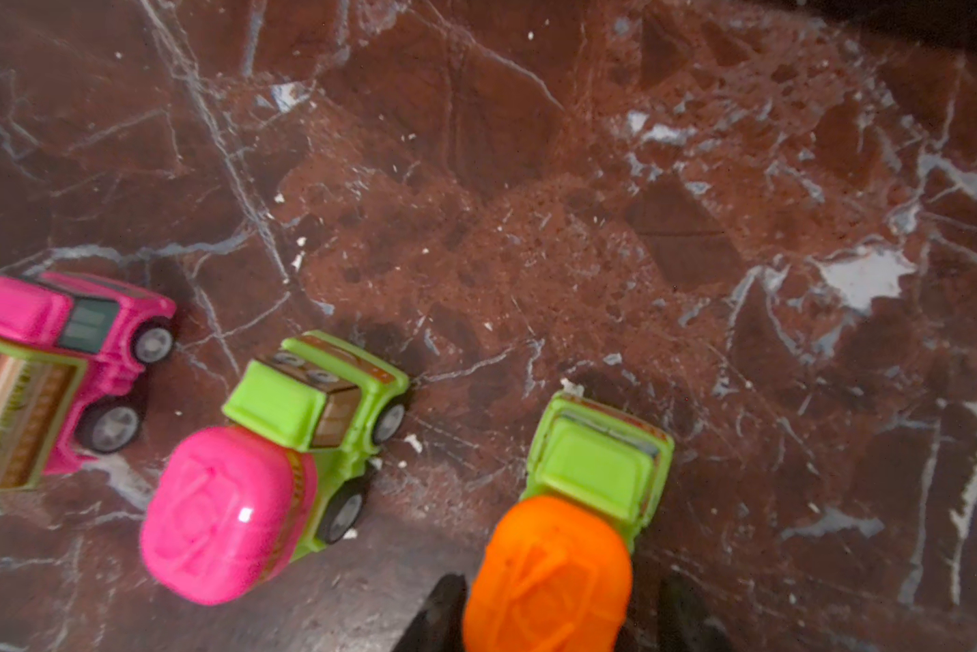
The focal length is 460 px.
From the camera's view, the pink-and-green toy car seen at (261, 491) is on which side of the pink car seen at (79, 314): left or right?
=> Right.
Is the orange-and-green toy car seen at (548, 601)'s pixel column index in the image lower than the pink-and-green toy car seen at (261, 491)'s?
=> No.
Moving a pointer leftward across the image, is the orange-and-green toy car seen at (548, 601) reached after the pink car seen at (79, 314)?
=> No.
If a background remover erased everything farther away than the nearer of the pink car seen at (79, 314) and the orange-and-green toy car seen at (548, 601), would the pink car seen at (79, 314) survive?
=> No.
